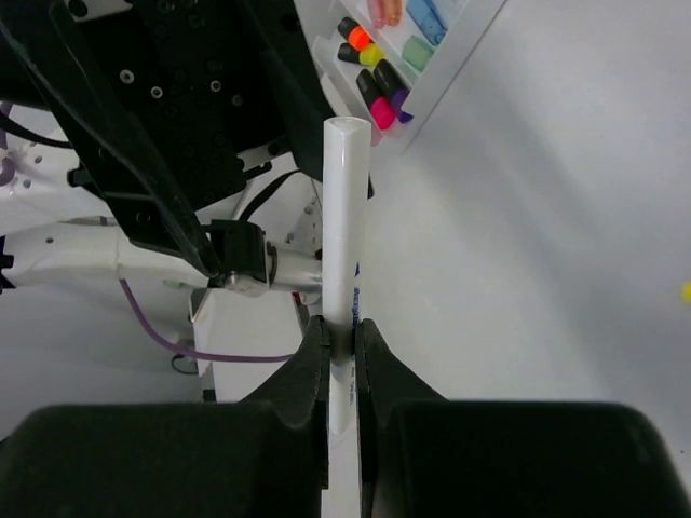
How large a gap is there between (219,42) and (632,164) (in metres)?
0.272

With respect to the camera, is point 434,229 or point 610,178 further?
point 434,229

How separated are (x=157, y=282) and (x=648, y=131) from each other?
1098mm

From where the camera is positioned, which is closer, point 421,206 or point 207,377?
point 421,206

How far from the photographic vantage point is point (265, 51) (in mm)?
172

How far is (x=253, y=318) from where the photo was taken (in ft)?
2.581

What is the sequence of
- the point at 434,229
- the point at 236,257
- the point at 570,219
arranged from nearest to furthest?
the point at 570,219
the point at 434,229
the point at 236,257

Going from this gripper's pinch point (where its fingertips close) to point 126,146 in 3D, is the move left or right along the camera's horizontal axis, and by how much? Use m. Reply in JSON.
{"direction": "left", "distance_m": 0.073}

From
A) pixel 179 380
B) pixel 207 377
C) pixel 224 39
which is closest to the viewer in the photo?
pixel 224 39

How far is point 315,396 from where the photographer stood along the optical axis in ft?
0.273

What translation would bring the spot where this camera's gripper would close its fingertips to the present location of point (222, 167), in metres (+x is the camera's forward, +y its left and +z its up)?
(0.048, 0.058, 0.066)

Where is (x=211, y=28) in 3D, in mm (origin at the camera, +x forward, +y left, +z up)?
(179, 61, 100)

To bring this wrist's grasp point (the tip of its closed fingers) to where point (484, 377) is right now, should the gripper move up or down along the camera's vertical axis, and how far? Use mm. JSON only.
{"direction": "down", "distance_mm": 77}

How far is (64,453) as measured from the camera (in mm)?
32

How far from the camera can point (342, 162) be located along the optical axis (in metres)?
0.109

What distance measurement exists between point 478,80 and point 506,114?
0.056m

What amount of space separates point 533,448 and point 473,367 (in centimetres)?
36.8

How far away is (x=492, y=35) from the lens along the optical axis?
39.9 cm

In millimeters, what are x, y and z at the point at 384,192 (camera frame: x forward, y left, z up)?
(510, -38, 86)

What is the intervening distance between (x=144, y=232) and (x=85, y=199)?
0.193 m

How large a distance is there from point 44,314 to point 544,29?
1.225 metres

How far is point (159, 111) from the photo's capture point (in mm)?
178

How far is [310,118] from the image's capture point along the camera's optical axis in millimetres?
163

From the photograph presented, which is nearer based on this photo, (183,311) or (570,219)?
(570,219)

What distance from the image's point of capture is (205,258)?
0.144m

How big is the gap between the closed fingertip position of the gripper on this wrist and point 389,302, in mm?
336

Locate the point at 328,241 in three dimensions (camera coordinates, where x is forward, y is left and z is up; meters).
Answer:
(0.124, 0.007, 0.007)
